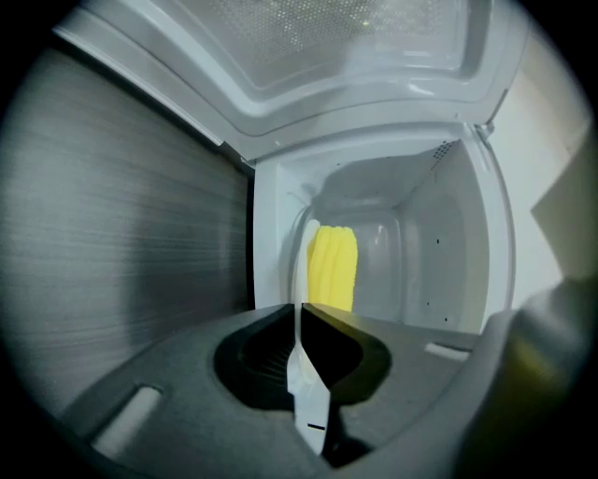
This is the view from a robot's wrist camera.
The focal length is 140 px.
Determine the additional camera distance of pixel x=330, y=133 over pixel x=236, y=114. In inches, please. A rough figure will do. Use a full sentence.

Relative to pixel x=236, y=114, pixel x=330, y=133 is further back by 1 inch.

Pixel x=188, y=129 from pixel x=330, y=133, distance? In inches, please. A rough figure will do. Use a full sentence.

Taking depth into account, pixel x=188, y=129 and pixel x=330, y=133 are 5 inches apart.

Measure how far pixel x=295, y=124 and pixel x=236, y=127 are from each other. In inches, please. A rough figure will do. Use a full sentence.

The segment joining pixel x=295, y=124 and pixel x=236, y=127 has a length of 2 inches.

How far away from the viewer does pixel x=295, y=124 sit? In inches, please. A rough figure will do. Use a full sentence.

In this image, the depth of pixel x=295, y=124 is roughly 4 inches.

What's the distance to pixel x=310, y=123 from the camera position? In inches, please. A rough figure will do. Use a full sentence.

The depth of pixel x=310, y=123 is 4 inches.

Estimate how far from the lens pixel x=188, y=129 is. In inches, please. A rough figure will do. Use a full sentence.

In this image, the depth of pixel x=188, y=129 is roughly 3 inches.

